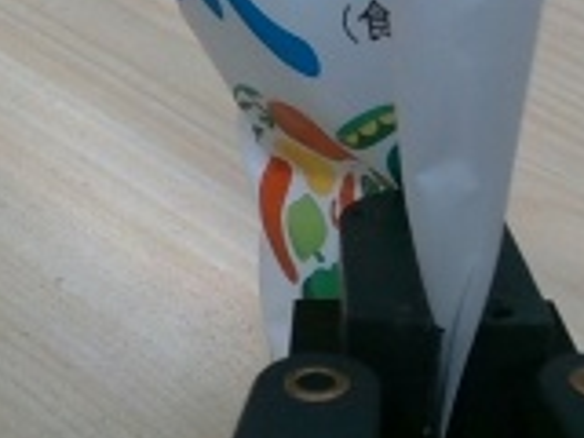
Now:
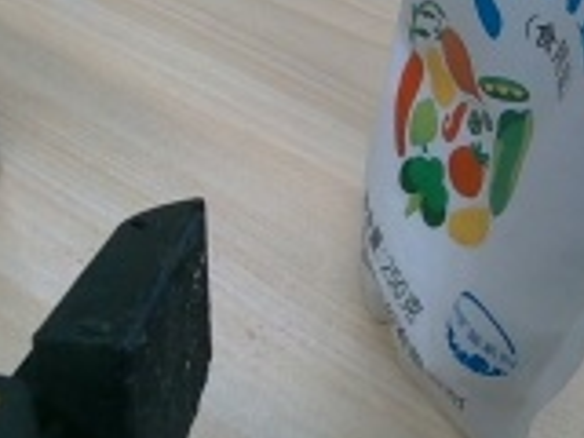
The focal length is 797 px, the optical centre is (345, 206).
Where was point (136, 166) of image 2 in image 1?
[14, 283]
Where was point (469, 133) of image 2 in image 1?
moved
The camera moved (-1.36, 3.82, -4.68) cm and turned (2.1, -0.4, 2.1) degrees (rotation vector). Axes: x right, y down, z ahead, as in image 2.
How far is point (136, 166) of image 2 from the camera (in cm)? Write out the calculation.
In image 1: (14, 283)
Lens distortion: small
With the camera's turn undone = (14, 283) rotated by (-2.1, 0.4, -2.1) degrees = (23, 324)
Shift in y = 324 - 166 = 158 px
Pixels from centre = 324 - 206 = 118 px
Depth = (focal length · move down - pixels from centre · move ahead) / shift = (797 · 3.82 - 118 · (-4.68)) / 158 = (3044.54 - (-552.24)) / 158 = 3596.78 / 158 = 22.8 cm
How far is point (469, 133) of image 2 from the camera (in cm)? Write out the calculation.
In image 1: it moved, so can't triangulate
Estimated depth ≈ 14.2 cm
